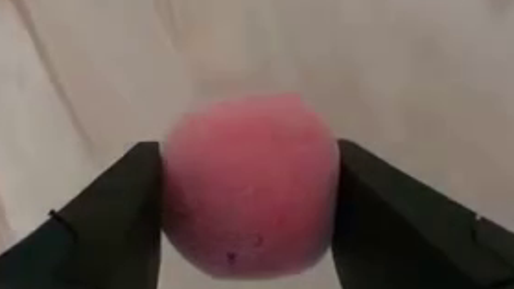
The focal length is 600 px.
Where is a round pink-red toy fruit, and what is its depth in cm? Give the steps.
Location: (249, 186)
Edges: (249, 99), (254, 279)
Size in the image = √((254 - 249)² + (279 - 99)²) = 180 px
Actual size ≈ 2.9 cm
Distance = focal length × actual size / size in the image = 600 × 2.9 / 180 = 9.7 cm
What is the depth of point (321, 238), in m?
0.09
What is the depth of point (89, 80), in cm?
21.9
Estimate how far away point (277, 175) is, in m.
0.09
